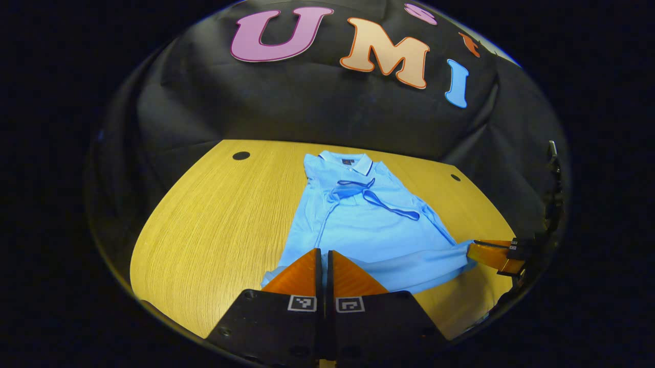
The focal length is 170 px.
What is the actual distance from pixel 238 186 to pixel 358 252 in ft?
0.898

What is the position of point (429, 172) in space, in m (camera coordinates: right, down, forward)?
(0.363, -0.062, 0.498)

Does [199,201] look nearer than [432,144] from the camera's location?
Yes

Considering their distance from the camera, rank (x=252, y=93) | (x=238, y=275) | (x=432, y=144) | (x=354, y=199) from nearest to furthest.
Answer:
(x=238, y=275)
(x=354, y=199)
(x=252, y=93)
(x=432, y=144)

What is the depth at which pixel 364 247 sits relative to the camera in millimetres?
231

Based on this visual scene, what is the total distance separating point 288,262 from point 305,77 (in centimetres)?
53.8

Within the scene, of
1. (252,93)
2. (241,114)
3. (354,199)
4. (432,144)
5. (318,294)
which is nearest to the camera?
(318,294)

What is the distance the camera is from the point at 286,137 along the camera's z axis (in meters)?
0.528

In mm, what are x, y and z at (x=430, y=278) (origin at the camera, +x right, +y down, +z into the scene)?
(144, 144, 160)

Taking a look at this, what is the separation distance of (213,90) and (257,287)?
63.9 centimetres

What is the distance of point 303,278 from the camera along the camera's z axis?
9.3 centimetres

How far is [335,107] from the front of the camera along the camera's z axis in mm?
471

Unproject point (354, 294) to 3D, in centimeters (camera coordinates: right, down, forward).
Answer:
(1.6, 7.1, 7.6)

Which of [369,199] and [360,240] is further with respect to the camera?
[369,199]

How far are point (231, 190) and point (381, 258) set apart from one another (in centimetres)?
31.6

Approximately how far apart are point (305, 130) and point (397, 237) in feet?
1.500

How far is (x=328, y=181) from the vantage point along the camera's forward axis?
0.361 m

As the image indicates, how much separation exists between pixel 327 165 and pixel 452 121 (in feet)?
1.986

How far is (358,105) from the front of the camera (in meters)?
0.469

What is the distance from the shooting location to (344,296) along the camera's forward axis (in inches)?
2.93

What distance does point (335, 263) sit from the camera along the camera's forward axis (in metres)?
0.117

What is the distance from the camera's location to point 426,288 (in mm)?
160
